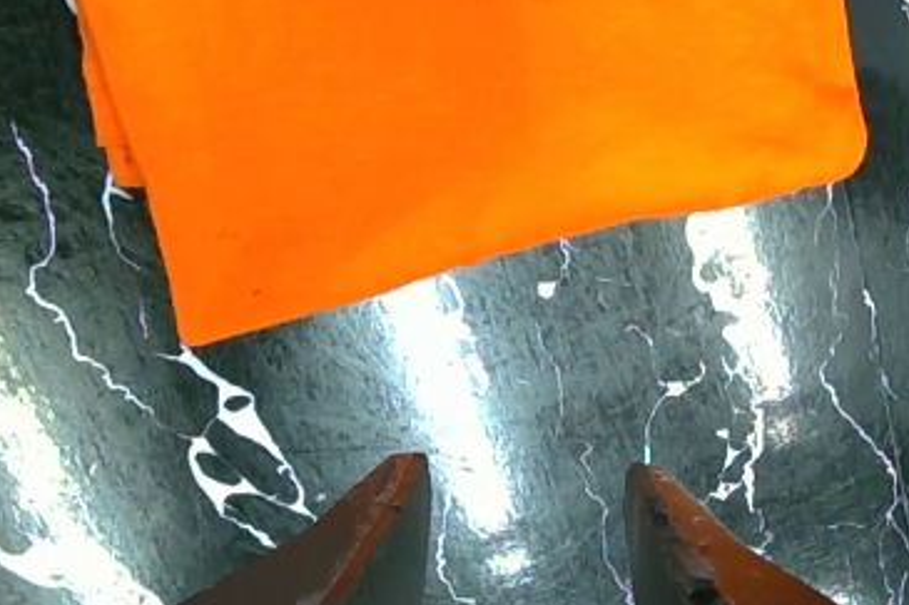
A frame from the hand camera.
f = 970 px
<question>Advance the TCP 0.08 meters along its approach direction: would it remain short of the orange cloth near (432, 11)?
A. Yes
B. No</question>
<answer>A.</answer>
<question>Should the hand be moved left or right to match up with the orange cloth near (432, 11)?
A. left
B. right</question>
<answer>A.</answer>
